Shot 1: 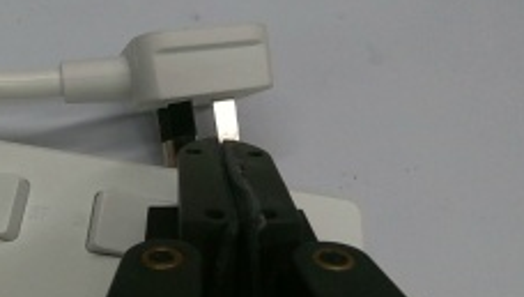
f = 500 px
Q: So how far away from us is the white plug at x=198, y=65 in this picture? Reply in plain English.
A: Depth: 12.0 cm.
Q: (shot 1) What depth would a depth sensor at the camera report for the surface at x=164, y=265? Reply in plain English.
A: Roughly 7.0 cm.
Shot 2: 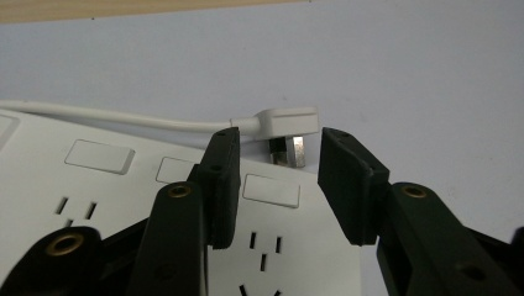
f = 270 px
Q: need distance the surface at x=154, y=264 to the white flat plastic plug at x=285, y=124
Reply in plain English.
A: 11.4 cm
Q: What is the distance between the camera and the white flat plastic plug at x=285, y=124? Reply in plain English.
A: The depth is 15.4 cm.
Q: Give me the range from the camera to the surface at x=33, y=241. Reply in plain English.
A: The camera is 11.3 cm from the surface at x=33, y=241.
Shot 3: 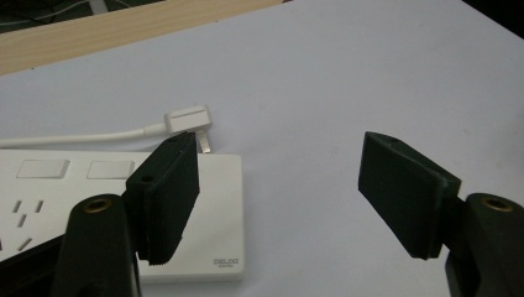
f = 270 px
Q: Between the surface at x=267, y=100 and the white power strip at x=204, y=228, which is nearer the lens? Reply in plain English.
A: It's the white power strip at x=204, y=228.
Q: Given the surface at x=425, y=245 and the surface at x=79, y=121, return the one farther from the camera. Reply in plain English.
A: The surface at x=79, y=121 is deeper.
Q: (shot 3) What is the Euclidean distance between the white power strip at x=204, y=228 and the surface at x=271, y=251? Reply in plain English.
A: Roughly 5.4 cm in a straight line.
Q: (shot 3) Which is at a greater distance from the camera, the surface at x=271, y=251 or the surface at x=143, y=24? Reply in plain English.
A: The surface at x=143, y=24 is deeper.
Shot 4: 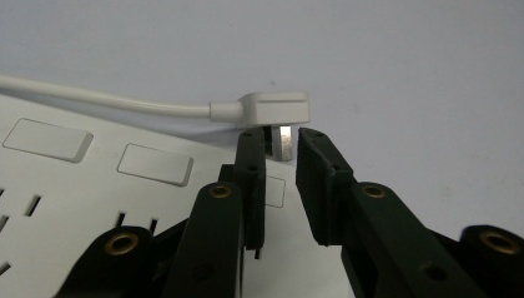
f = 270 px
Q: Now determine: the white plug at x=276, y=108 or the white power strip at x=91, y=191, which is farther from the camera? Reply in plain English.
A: Probably the white plug.
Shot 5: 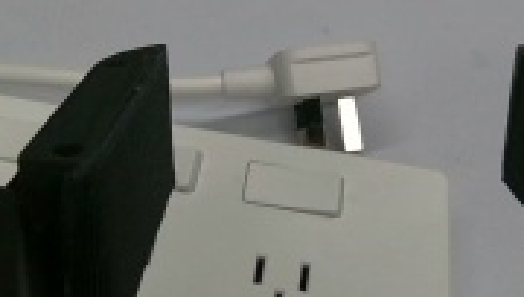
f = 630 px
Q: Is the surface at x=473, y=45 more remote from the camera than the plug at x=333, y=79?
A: Yep.
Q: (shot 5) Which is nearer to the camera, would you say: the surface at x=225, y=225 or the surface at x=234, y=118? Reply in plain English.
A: Going with the surface at x=225, y=225.
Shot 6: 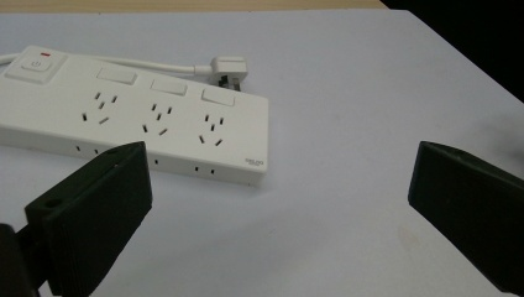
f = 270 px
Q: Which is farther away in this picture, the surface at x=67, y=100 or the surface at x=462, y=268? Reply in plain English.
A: Looks like the surface at x=462, y=268.
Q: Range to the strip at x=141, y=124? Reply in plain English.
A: 21.0 cm or so.
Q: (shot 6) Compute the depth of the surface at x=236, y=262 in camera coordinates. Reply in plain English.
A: I'd estimate 19.3 cm.
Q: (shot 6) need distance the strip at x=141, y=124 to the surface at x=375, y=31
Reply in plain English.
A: Roughly 43.3 cm in a straight line.
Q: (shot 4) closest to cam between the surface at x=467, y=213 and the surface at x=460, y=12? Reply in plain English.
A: The surface at x=467, y=213 is closest.
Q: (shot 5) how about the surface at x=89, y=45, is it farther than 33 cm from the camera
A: Nope.
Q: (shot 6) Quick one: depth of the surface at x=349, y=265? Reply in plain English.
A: The surface at x=349, y=265 sits about 21.3 cm away.
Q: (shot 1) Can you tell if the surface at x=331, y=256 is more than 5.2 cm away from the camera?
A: Yep.
